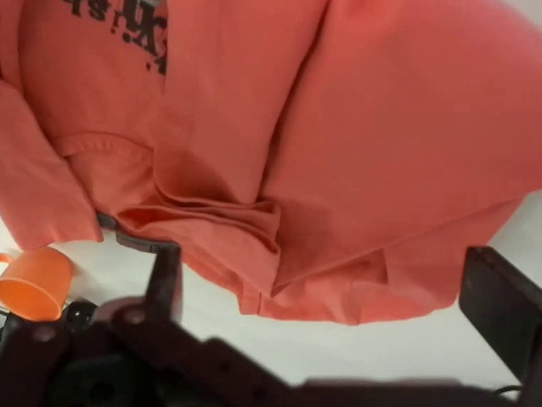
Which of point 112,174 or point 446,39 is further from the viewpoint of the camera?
point 112,174

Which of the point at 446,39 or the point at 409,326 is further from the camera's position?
the point at 409,326

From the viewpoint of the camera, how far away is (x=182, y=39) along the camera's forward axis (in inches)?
9.54

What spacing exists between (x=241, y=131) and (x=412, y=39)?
0.10 m

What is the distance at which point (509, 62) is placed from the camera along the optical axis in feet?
0.72

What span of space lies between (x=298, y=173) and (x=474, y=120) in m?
0.09

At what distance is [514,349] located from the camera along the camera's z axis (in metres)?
0.14

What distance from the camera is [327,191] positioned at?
11.42 inches

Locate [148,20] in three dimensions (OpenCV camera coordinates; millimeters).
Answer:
(-60, -89, 246)

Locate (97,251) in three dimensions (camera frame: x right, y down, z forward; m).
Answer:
(-0.134, 0.038, 0.391)

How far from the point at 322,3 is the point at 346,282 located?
17.2cm

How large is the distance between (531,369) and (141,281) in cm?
34.8

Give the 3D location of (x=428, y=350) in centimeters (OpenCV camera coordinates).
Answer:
(11.7, 11.1, 40.7)

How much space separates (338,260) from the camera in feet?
1.01

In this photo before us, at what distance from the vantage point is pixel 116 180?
32.8cm

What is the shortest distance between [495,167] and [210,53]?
143 mm

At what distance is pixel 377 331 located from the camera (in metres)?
0.40

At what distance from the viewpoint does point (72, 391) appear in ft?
0.35

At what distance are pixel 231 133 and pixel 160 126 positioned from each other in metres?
0.04

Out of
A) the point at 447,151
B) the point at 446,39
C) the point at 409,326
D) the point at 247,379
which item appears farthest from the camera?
the point at 409,326

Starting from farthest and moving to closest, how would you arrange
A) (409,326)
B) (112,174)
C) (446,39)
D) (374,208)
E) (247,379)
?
(409,326), (112,174), (374,208), (446,39), (247,379)

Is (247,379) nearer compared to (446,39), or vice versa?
(247,379)

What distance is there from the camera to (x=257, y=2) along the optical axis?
0.23 metres
